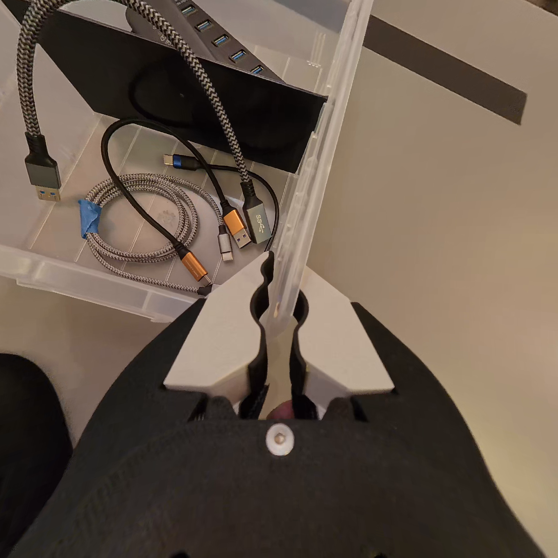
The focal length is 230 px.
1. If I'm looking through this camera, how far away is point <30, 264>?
I'd estimate 5.4 in.
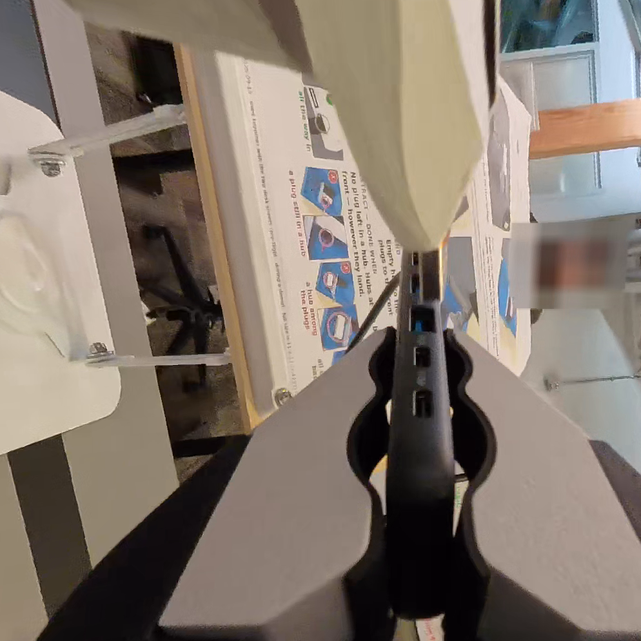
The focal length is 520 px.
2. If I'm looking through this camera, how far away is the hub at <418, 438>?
I'd estimate 3.3 in.
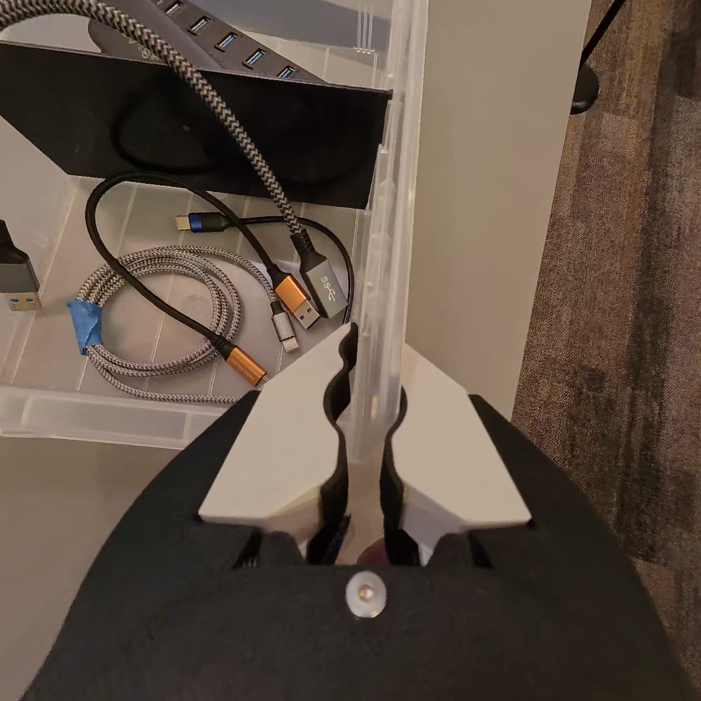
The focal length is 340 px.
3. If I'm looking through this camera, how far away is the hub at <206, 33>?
I'd estimate 8.4 in.
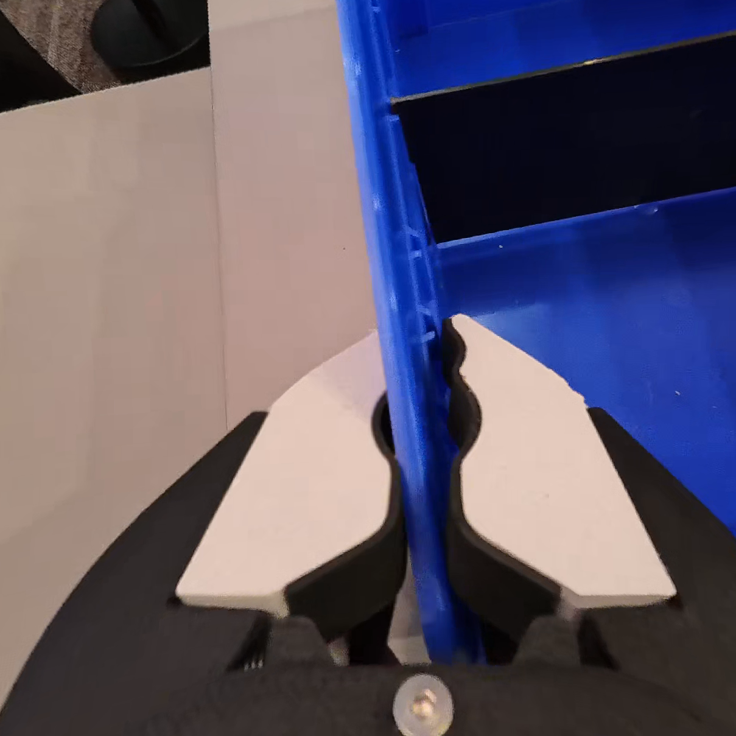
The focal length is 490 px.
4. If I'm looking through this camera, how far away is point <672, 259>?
I'd estimate 7.2 in.
